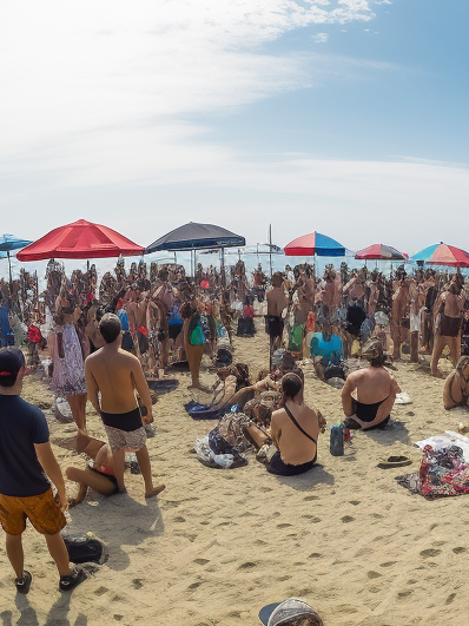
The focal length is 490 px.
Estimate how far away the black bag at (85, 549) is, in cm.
339.5
